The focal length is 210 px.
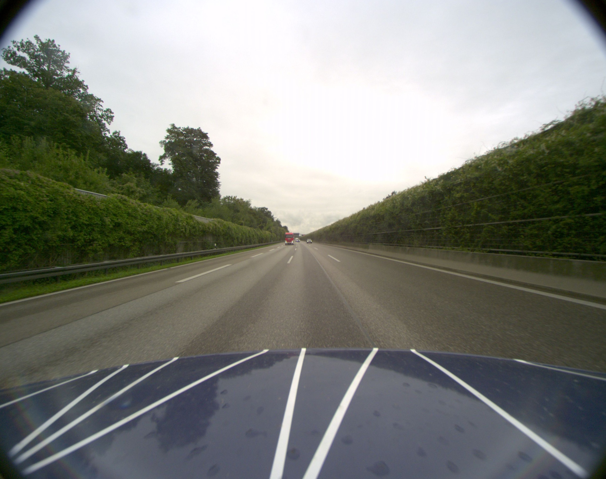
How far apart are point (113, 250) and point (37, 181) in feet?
15.5

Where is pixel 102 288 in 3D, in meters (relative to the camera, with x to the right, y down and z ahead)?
(-8.03, 1.85, 8.45)

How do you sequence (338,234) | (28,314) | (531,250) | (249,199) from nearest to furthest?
(28,314)
(531,250)
(338,234)
(249,199)

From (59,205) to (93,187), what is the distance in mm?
3226

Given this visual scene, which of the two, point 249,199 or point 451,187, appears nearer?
point 451,187

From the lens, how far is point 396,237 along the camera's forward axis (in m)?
16.6

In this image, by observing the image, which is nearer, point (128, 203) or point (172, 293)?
point (172, 293)

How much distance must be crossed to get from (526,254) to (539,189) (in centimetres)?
197

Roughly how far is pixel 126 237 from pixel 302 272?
11081 millimetres

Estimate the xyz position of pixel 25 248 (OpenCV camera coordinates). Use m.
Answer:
(-11.01, 0.27, 8.42)

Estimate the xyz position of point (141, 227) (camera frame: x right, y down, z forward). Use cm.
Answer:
(-1072, -97, 1405)

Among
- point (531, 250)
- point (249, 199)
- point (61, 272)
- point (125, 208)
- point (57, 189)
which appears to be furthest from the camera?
point (249, 199)

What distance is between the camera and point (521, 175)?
688cm

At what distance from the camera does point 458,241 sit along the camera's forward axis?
961 centimetres

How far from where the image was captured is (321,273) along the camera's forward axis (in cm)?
1037

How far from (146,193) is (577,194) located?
24802 millimetres

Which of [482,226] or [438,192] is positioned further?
[438,192]

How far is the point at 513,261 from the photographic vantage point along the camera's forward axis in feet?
21.6

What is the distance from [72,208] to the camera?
32.2 ft

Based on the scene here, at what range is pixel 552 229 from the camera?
237 inches

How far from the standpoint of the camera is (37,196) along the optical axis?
862 centimetres

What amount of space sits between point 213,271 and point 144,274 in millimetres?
3599

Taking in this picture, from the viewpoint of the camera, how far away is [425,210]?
1243 cm
